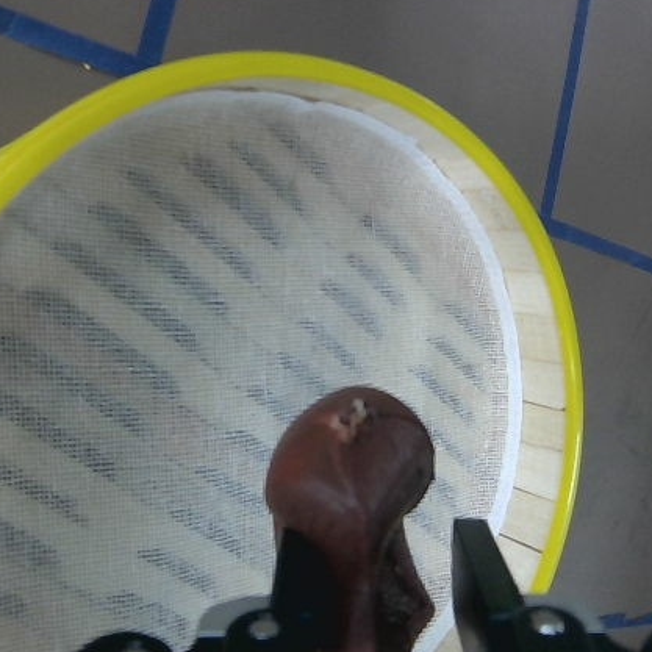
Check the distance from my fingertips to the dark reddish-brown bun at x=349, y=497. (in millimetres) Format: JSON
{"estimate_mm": 31}
